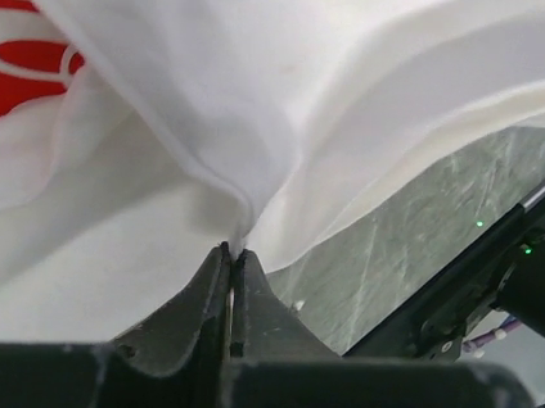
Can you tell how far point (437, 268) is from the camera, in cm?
Around 33.1 cm
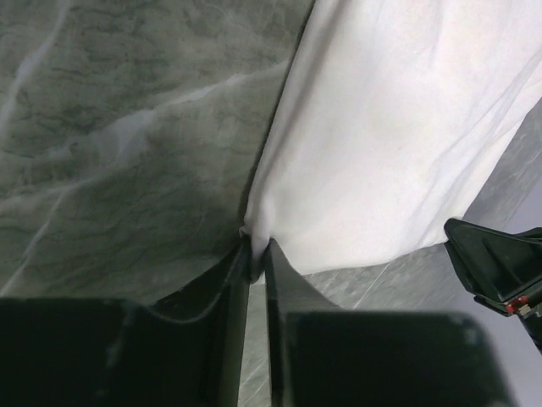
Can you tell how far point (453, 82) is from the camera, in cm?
Around 16.6 cm
